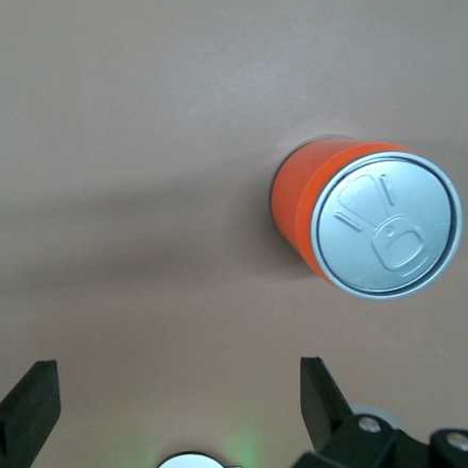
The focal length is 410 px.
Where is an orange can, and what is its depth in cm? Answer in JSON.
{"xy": [368, 212], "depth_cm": 43.4}
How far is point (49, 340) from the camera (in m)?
0.687
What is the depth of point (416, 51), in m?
0.588
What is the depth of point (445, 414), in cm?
71.8
